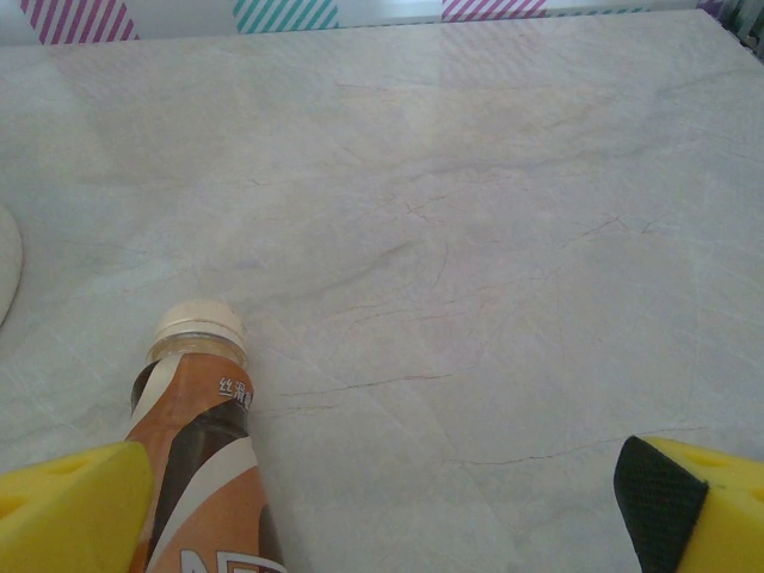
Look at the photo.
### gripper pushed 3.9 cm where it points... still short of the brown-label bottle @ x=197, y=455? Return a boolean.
False

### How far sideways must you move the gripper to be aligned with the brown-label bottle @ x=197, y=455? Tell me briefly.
4.7 cm left.

